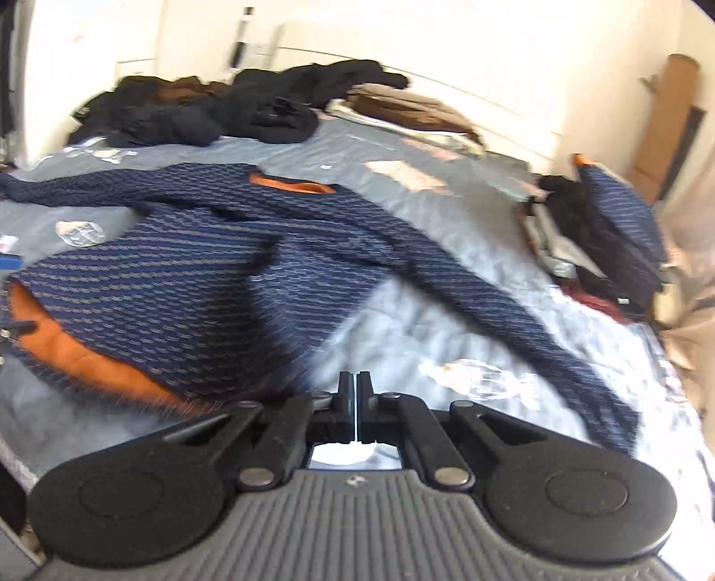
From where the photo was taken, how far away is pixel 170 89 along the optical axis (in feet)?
3.336

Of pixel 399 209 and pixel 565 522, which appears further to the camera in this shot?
pixel 399 209

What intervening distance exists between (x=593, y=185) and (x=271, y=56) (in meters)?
1.965

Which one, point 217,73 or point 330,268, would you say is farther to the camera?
point 217,73

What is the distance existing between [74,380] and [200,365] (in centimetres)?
11.9

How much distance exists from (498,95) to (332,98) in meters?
0.925

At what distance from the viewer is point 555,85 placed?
131.4 centimetres

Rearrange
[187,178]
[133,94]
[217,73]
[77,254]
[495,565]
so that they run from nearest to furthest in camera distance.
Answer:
1. [495,565]
2. [77,254]
3. [187,178]
4. [133,94]
5. [217,73]

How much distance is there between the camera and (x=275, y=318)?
0.317 m

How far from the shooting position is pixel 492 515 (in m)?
0.042

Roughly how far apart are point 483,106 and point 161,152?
160.7cm

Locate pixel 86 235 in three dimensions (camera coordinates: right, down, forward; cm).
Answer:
(-36.8, -8.8, 34.1)

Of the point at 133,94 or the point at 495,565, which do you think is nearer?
the point at 495,565

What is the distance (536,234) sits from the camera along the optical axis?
67.2 centimetres

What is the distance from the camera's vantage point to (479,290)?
41.8 cm

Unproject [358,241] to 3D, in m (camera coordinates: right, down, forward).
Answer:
(0.006, -0.077, 0.439)

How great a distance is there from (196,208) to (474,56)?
5.746 ft

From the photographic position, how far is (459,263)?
0.449m

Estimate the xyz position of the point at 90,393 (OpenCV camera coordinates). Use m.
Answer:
(-0.208, 0.075, 0.194)

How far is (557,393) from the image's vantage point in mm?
330

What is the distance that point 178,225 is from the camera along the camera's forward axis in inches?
15.07

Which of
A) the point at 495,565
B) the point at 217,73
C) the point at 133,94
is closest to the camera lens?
the point at 495,565

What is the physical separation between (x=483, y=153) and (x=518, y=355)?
1.365m
